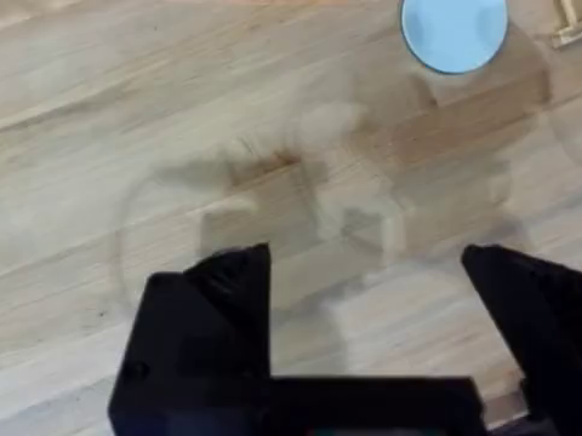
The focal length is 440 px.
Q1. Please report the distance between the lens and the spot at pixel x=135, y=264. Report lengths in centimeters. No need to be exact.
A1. 45 cm

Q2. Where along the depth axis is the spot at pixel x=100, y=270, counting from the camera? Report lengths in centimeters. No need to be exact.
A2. 45 cm

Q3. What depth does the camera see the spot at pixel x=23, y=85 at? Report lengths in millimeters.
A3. 435 mm

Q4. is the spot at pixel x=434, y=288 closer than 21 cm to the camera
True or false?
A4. false

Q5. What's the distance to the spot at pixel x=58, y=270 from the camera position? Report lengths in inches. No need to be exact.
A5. 17 in

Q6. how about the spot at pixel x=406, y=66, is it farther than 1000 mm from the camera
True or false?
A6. false

